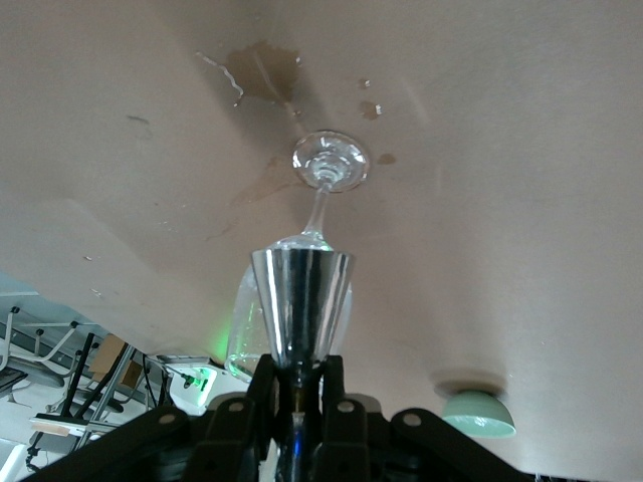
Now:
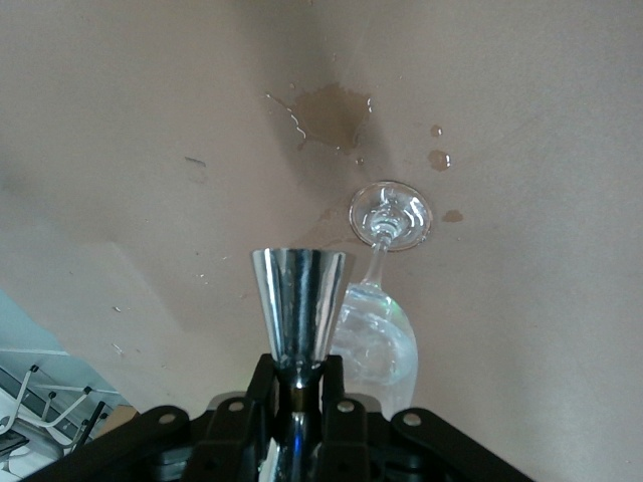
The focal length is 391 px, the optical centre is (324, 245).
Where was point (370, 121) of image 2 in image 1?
[301, 76]
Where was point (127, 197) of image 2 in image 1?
[75, 156]
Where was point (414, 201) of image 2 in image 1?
[351, 148]
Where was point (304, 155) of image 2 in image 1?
[243, 109]
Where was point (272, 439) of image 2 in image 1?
moved
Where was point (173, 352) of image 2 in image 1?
[150, 291]
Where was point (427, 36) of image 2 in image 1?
out of view
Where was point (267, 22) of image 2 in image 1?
out of view
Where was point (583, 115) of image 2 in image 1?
[492, 67]
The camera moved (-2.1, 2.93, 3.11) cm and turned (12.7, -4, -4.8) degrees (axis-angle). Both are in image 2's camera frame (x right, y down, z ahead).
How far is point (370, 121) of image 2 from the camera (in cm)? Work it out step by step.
Same point in image 1: (301, 76)
Lens distortion: small
Corrected for the turn = (301, 76) rotated by (-12.7, 4, 4.8) degrees = (339, 171)
Shift in y = 171 − 121 = 50 px
Pixels from centre = 171 − 245 = -74 px
Depth = (focal length × move down − pixels from centre × move ahead) / shift = (391 × 2.93 − (-74) × 3.11) / 50 = (1145.63 − (-230.14)) / 50 = 1375.77 / 50 = 27.5 cm
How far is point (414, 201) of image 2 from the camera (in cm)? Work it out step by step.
Same point in image 1: (351, 148)
Lens distortion: small
Corrected for the turn = (351, 148) rotated by (-12.7, 4, 4.8) degrees = (382, 240)
Shift in y = 240 − 201 = 39 px
Pixels from centre = 240 − 245 = -5 px
Depth = (focal length × move down − pixels from centre × move ahead) / shift = (391 × 2.93 − (-5) × 3.11) / 39 = (1145.63 − (-15.55)) / 39 = 1161.18 / 39 = 29.8 cm
